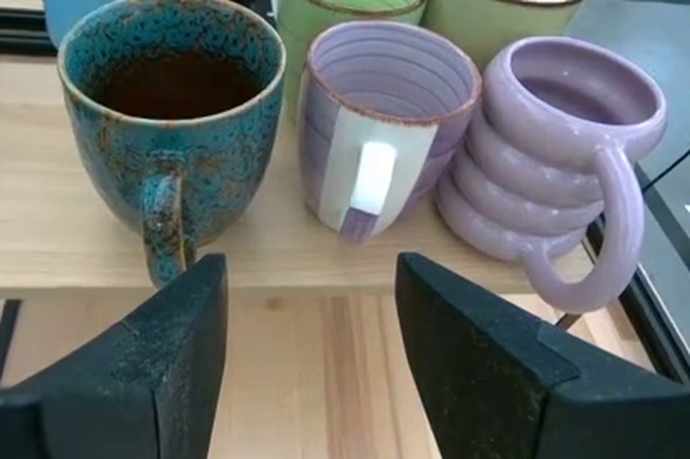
If this photo were flipped top to bottom, would the handle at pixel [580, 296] appear to the right or left of the dark mug?
[A] right
[B] left
A
If this photo were flipped horizontally, which side would the handle be on, left or right?
[A] right
[B] left
B
After turning the picture upside down, would the dark mug end up nearer the bottom edge than the handle?
[A] no
[B] yes
B
